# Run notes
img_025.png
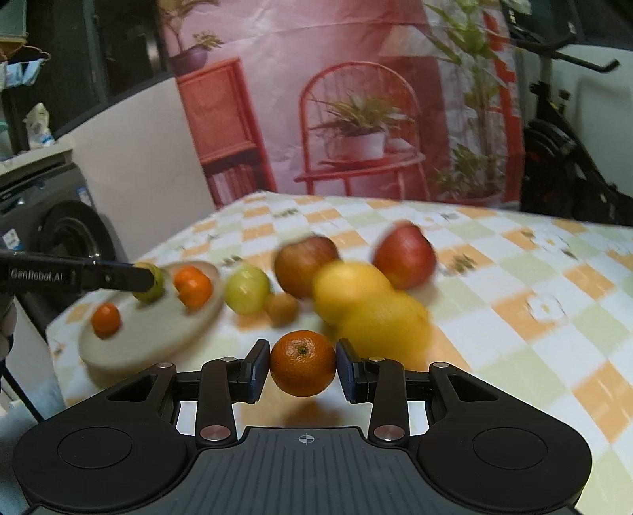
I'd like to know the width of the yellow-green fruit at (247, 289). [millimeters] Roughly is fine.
Close to 42 mm.
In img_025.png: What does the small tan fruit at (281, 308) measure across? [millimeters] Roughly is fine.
The small tan fruit at (281, 308): about 31 mm.
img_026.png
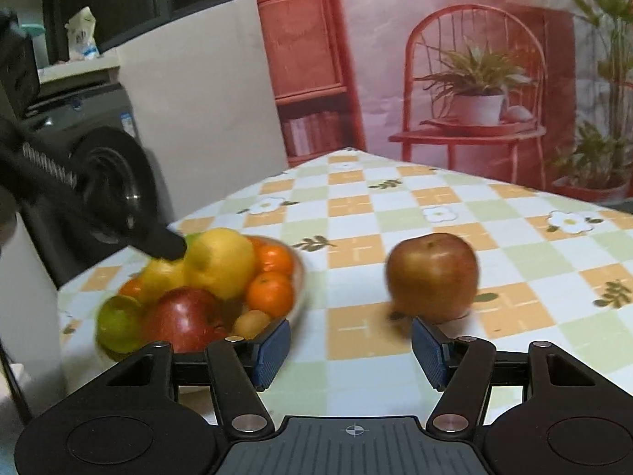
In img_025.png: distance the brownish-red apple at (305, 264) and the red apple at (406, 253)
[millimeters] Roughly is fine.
Roughly 88 mm in a straight line.
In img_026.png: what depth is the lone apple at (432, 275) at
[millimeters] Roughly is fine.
208 mm or so.
